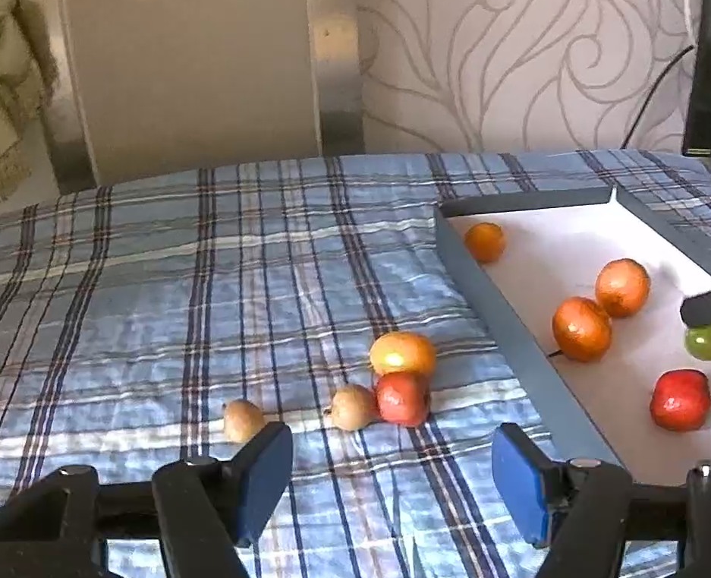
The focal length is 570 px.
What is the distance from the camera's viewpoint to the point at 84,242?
50.8cm

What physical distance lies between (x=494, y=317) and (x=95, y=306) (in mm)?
308

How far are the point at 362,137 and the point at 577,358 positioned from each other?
1.409 ft

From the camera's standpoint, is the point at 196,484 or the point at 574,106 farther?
the point at 574,106

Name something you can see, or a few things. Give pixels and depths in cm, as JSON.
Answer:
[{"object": "yellow-orange fruit", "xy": [403, 355], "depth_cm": 32.3}, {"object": "blue plaid cloth", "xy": [130, 320], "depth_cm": 40.9}, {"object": "red fruit", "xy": [681, 400], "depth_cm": 25.9}]

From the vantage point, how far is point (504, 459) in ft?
0.415

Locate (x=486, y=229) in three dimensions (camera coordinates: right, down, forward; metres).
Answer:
(0.101, -0.047, 0.434)

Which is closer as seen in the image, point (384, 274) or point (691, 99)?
point (384, 274)

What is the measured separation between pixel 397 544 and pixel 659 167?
56.2cm

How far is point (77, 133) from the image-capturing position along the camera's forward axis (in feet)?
2.031

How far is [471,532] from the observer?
237 millimetres

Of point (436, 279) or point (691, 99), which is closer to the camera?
point (436, 279)

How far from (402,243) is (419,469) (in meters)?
0.244

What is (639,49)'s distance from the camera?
0.697 metres

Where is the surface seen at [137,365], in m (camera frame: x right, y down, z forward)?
(-0.149, 0.051, 0.364)

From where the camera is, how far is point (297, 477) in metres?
0.281

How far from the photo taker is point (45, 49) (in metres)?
0.556

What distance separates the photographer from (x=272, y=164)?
1.852ft
